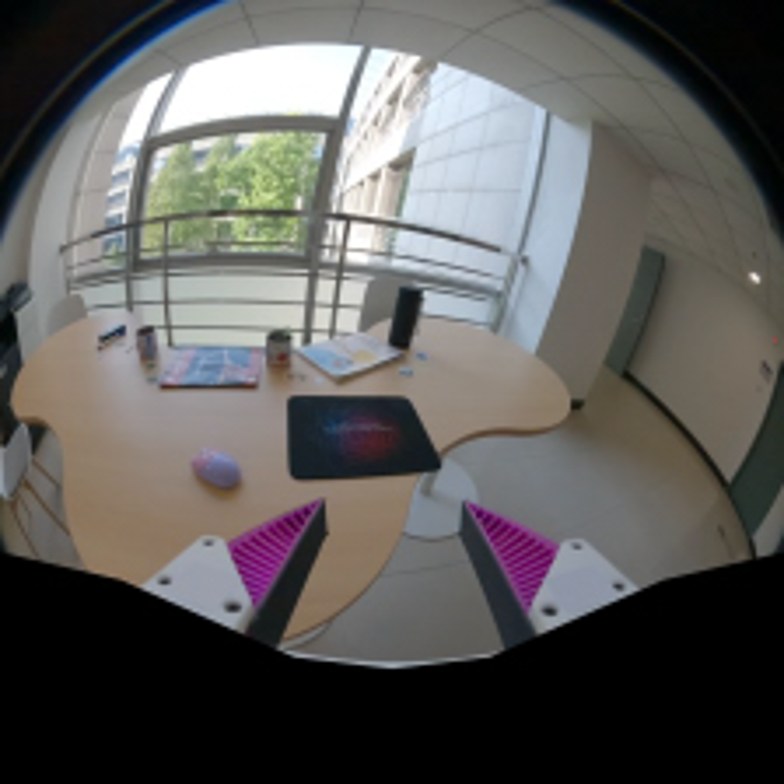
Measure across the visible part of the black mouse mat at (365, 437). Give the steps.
Actual size ≈ 29.5 cm
Opposite edges: (288, 437), (428, 437)
Size in the image = 428 − 288 = 140 px
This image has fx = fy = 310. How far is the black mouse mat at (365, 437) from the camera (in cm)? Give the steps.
Depth = focal length × actual size ÷ size in the image = 310 × 29.5 ÷ 140 = 65.3 cm
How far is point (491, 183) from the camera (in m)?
2.376
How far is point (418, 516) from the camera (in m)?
1.359
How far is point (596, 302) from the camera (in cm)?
195.9
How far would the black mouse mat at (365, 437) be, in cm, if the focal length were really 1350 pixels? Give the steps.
Depth = focal length × actual size ÷ size in the image = 1350 × 29.5 ÷ 140 = 284.5 cm
